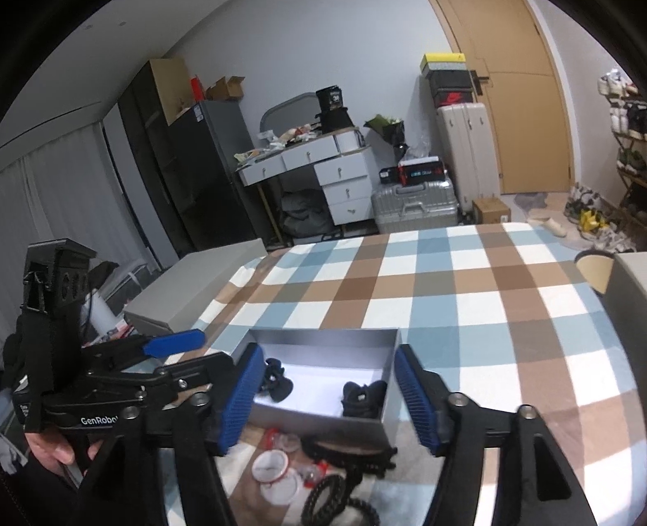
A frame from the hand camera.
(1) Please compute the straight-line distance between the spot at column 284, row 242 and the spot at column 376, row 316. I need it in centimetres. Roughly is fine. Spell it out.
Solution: One hundred eighty-six centimetres.
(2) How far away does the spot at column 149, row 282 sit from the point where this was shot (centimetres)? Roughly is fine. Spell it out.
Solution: One hundred forty-nine centimetres.
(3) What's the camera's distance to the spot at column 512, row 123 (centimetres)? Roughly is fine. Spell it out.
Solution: One hundred thirty-three centimetres.
